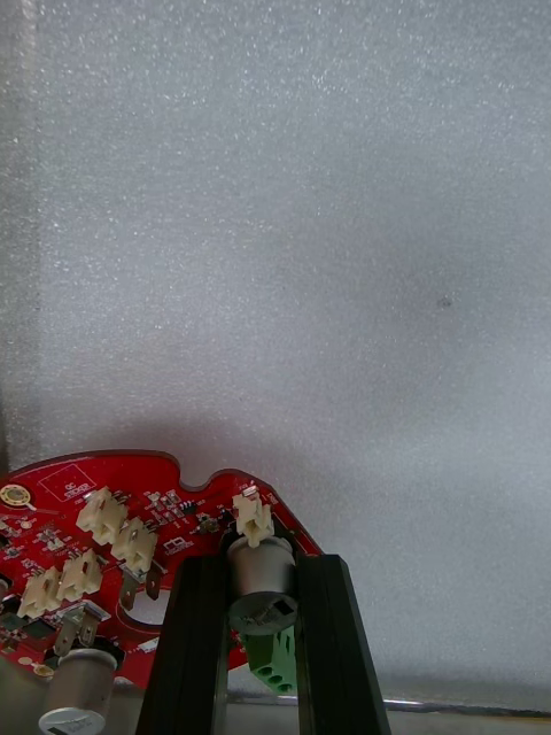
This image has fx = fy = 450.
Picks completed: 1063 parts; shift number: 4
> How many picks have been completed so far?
1063 parts have been picked so far.
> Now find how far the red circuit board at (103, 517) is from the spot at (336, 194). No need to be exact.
9 centimetres
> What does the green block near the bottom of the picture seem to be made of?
It seems to be made of plastic.
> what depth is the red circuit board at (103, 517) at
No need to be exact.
10 centimetres
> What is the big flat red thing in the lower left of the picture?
It is a circuit board with electronic parts mounted on it.
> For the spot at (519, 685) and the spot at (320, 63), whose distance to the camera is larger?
the spot at (519, 685)
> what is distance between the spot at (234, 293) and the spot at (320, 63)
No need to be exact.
5 centimetres
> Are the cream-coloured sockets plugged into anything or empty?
Empty, nothing plugged in
